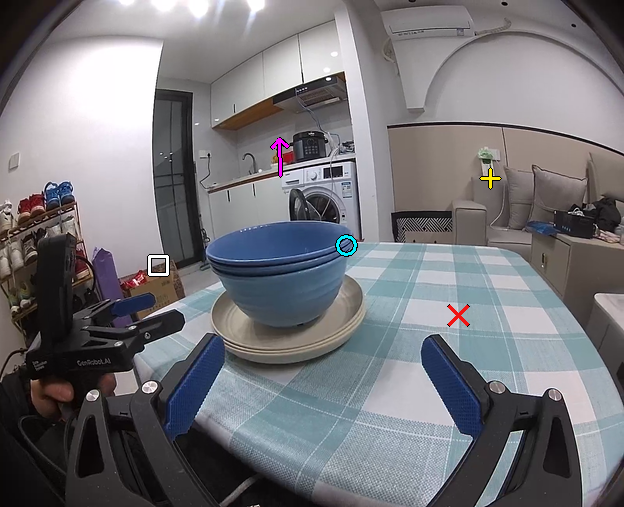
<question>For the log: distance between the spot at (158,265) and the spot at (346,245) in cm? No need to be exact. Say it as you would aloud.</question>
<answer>one hundred seventy-three centimetres</answer>
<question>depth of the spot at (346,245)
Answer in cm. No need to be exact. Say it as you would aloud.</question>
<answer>twenty-three centimetres</answer>
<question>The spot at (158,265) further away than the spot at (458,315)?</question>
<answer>yes</answer>
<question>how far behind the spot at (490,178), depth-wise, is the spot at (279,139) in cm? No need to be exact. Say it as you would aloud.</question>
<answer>ninety-six centimetres</answer>
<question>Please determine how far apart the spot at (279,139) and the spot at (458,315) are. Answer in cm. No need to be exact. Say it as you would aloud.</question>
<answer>two hundred sixty-five centimetres</answer>
